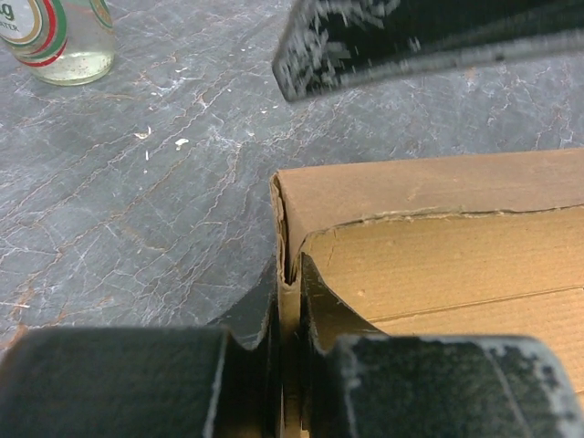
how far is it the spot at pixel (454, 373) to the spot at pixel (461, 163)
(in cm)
roughly 11.3 centimeters
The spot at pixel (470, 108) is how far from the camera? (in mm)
Close to 303 millimeters.
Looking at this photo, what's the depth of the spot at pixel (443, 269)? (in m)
That's 0.171 meters.
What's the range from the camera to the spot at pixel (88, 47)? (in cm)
22.5 centimeters, roughly.
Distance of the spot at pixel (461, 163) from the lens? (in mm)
Depth: 130 millimeters.
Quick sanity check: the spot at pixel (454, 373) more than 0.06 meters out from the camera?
No
